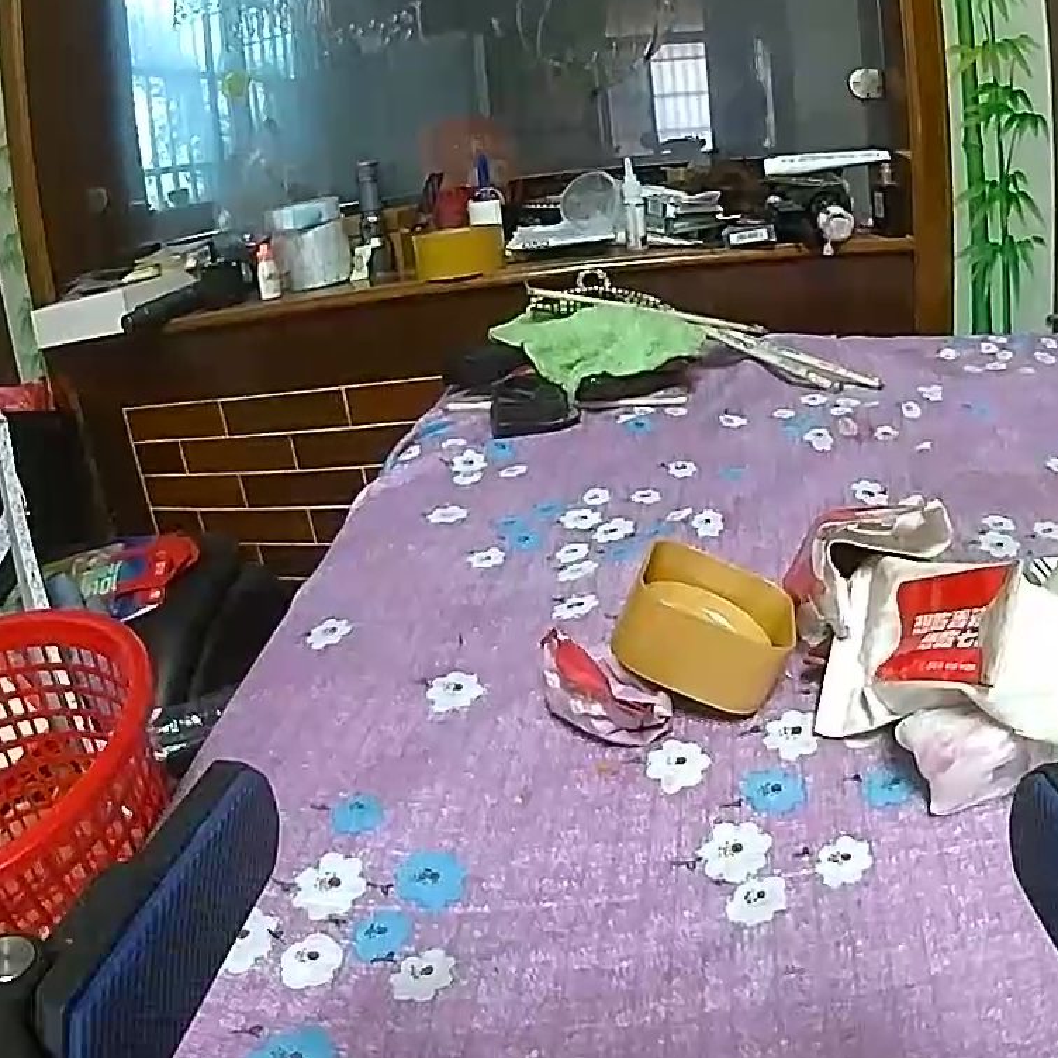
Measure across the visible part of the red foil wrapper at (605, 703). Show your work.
True size ≈ 5.2 cm
Edge pixels: (542, 663), (658, 738)
Size in the image = √((658 - 542)² + (738 - 663)²) = 138 px
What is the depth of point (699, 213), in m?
0.989
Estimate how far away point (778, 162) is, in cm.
102.9
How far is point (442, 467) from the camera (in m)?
0.581
